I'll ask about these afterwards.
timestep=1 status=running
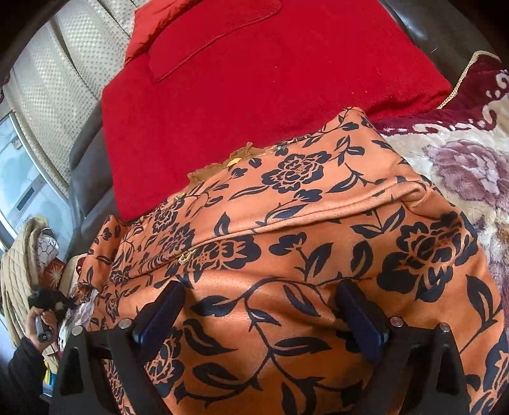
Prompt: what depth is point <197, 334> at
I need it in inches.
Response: 4.2 inches

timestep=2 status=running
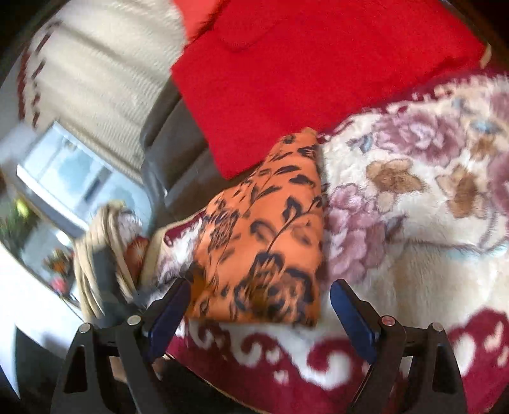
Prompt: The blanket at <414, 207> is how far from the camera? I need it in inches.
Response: 5.6 inches

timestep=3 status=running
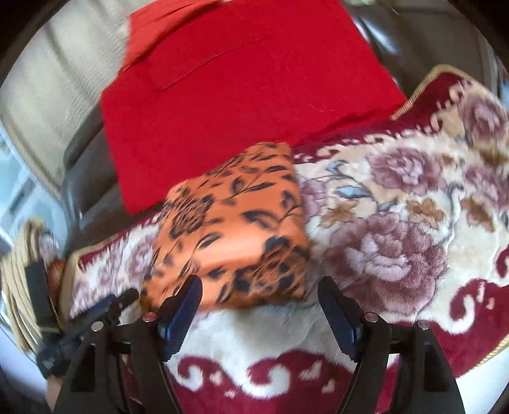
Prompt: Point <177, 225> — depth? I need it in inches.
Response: 10.3 inches

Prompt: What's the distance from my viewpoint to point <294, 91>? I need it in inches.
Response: 14.5 inches

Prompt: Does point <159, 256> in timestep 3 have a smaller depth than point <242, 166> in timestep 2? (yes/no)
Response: yes

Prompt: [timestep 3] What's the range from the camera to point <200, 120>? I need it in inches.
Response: 16.8 inches

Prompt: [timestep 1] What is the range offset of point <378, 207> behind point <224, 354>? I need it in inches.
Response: 1.4 inches

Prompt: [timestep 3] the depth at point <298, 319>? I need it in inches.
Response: 7.4 inches

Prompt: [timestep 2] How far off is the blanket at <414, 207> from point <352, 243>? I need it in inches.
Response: 2.9 inches

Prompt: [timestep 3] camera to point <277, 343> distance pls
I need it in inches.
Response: 7.0 inches

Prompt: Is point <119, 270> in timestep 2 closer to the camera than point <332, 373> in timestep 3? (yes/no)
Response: no

